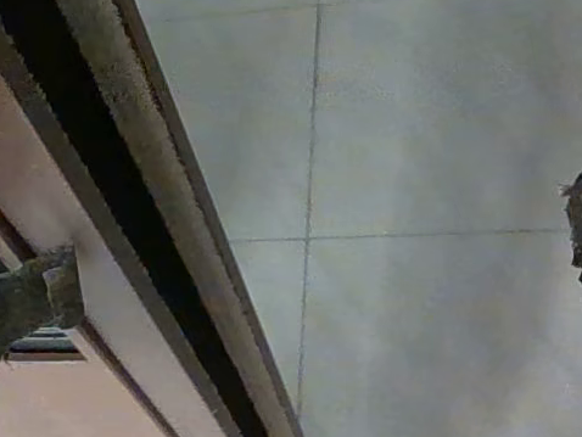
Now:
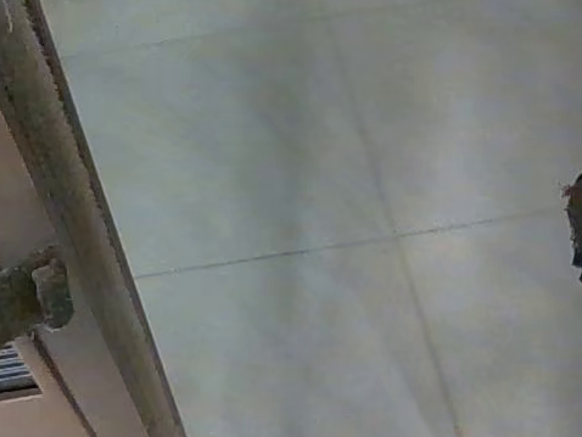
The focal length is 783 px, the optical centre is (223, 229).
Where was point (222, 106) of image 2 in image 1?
[495, 67]
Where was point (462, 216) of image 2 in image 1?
out of view
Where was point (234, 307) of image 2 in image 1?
[487, 277]
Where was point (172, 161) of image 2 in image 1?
[435, 118]
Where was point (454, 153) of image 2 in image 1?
out of view
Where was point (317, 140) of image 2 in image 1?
out of view
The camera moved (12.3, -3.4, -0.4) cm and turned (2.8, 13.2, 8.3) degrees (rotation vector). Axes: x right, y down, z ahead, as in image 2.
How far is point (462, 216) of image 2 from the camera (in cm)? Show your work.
In image 1: out of view, so can't triangulate
Depth ≈ 139.2 cm
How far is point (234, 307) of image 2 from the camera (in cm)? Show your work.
In image 1: (487, 277)
Lens distortion: small
Corrected for the turn = (487, 277) rotated by (-2.8, -13.2, -8.3) degrees = (305, 288)
Shift in x = 305 - 234 = 71 px
Pixels from centre = 305 - 223 = 82 px
Depth = (focal length × move right - pixels from centre × move ahead) / shift = (783 × 12.3 - 82 × (-0.4)) / 71 = (9630.9 - (-32.8)) / 71 = 9663.7 / 71 = 136.1 cm
